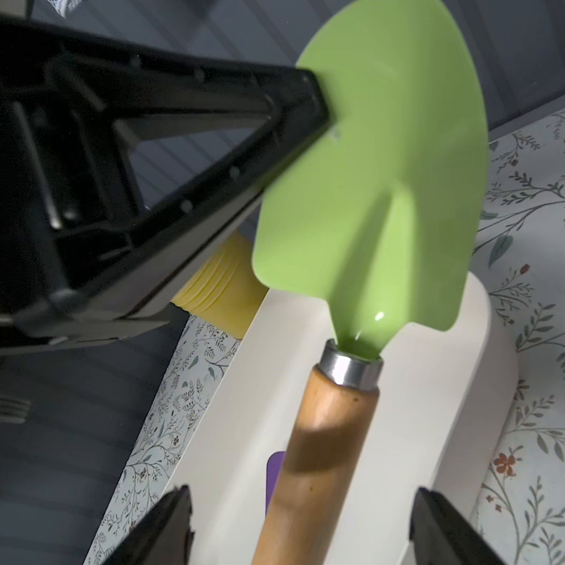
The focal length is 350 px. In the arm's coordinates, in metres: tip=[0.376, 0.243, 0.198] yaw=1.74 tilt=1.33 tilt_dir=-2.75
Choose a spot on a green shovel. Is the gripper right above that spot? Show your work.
Green shovel: pixel (374, 181)
Spot straight below the gripper: (313, 512)
Offset right in the image ≈ 0.052 m
Offset up in the image ≈ 0.059 m
Image right, in the arm's axes = (cos(yaw), sin(yaw)) = (cos(1.74), sin(1.74)) = (-0.168, 0.986)
Image up, in the arm's axes = (-sin(yaw), cos(yaw)) = (-0.986, -0.168)
Move = offset right · image right + offset up · image up = 0.052 · (-0.168, 0.986) + 0.059 · (-0.986, -0.168) = (-0.067, 0.041) m
Goal = tip + move = (0.376, 0.243) + (-0.067, 0.041) = (0.309, 0.284) m
Distance to move = √((-0.067)² + 0.041²) = 0.079 m
Lined up (within 0.02 m)? 0.079 ≥ 0.02, so no
